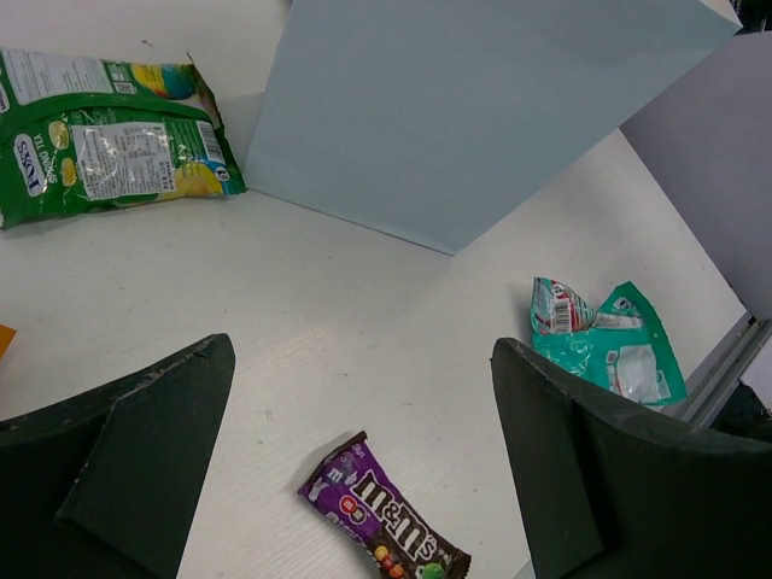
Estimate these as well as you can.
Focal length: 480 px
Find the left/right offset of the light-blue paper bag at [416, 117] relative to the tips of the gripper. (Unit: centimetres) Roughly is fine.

right 3 centimetres

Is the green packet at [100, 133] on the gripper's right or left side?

left

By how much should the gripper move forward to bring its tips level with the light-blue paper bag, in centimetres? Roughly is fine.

around 20 centimetres

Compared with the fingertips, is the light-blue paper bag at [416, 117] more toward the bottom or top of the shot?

top

